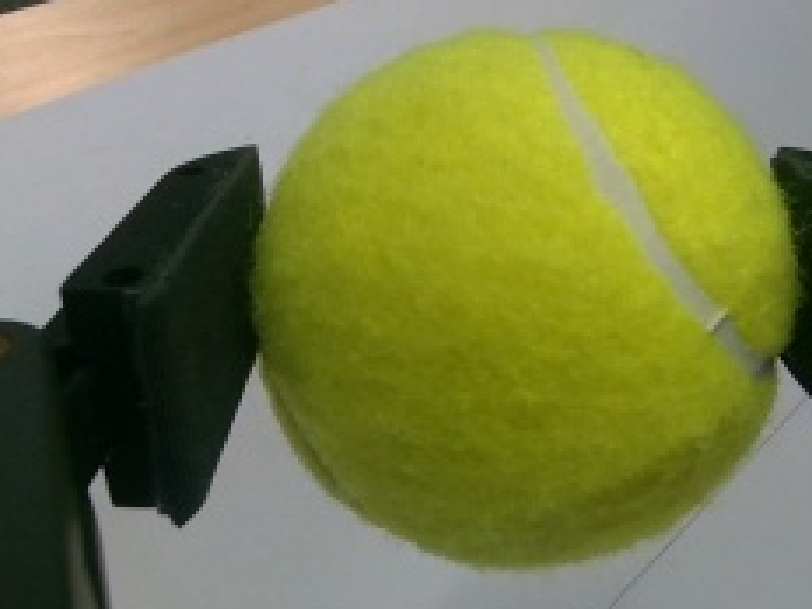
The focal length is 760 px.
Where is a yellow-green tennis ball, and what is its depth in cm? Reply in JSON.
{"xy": [519, 295], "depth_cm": 7.8}
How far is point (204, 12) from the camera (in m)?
0.421
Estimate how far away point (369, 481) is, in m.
0.090
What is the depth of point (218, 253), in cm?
9.1
